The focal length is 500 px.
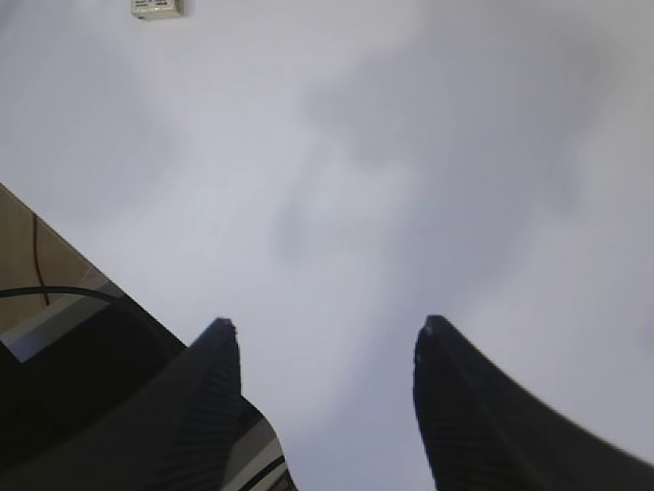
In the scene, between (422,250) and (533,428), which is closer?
(533,428)

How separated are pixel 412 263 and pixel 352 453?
128 millimetres

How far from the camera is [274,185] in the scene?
333 mm

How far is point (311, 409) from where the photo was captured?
12.93 inches

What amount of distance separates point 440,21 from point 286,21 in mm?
99

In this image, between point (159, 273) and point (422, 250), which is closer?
point (422, 250)

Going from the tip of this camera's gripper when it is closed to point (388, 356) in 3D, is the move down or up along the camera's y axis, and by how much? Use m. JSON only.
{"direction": "down", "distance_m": 0.057}

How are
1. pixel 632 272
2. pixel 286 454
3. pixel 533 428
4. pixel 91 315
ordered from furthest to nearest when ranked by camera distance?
pixel 91 315, pixel 286 454, pixel 632 272, pixel 533 428

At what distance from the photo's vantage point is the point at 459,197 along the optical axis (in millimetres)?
309

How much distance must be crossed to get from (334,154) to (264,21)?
101 mm

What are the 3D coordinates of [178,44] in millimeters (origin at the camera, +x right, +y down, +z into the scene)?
(-103, -125, 345)

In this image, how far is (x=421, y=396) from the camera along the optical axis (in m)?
0.11

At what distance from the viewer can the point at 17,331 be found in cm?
72.0

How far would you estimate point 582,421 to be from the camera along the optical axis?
0.966 feet

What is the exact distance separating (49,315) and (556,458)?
82.9 cm

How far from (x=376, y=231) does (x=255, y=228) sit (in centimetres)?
8.1

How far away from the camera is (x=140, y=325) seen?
0.73 meters

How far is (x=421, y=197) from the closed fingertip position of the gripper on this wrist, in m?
0.21

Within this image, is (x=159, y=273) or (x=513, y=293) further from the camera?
(x=159, y=273)

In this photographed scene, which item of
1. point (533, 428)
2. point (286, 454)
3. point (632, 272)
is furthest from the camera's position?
point (286, 454)

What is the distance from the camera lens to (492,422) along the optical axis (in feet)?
0.24

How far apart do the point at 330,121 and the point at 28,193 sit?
0.23m

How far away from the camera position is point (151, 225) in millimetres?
350

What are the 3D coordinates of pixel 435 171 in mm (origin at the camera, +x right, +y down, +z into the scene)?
(66, -34, 312)

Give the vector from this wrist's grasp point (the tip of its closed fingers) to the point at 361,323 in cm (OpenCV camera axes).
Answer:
(2.2, 3.7, 20.0)

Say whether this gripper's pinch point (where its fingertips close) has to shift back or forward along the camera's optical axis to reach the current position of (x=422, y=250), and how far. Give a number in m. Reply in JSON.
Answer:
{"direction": "forward", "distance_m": 0.193}

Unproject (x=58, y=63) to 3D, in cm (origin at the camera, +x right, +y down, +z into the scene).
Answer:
(-19.4, -11.7, 36.3)
